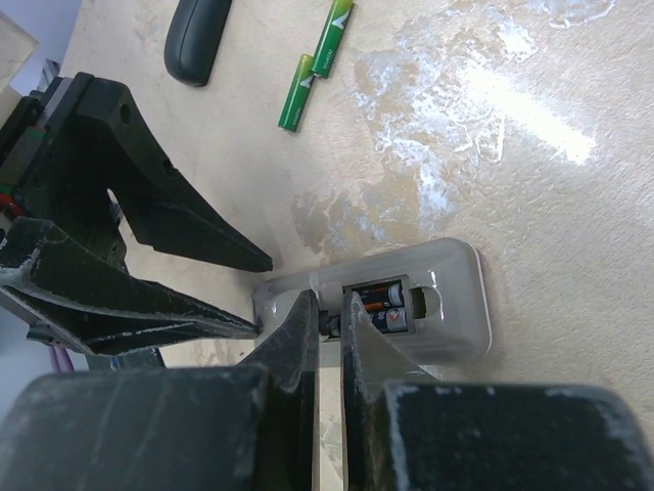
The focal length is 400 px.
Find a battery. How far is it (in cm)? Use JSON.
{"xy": [296, 99], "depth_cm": 23.2}
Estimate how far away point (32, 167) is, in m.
0.130
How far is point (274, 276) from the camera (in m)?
0.244
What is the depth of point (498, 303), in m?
0.160
